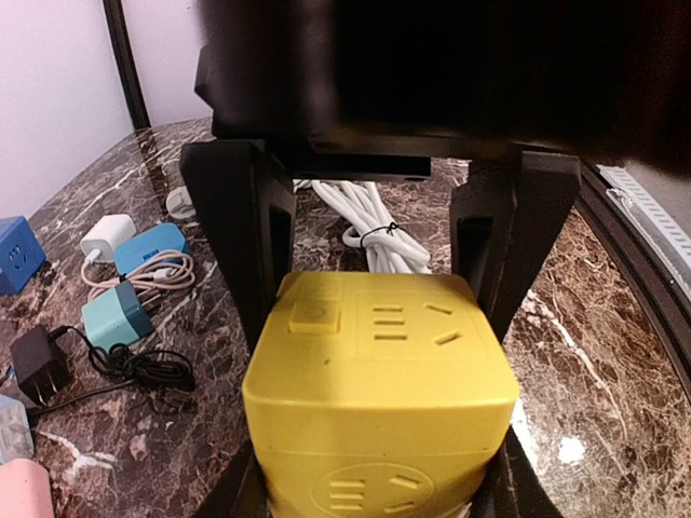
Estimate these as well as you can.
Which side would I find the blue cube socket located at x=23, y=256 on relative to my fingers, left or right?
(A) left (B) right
A

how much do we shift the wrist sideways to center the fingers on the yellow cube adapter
right 6 millimeters

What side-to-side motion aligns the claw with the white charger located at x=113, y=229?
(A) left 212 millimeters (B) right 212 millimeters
A

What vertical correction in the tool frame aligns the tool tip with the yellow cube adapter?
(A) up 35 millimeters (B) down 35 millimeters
A

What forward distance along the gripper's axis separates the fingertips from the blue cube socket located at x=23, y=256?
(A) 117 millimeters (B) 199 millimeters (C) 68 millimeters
B

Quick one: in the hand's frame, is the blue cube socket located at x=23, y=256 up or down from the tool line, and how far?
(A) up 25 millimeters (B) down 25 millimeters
B

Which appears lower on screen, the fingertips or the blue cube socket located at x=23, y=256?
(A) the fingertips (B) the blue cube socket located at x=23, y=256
A

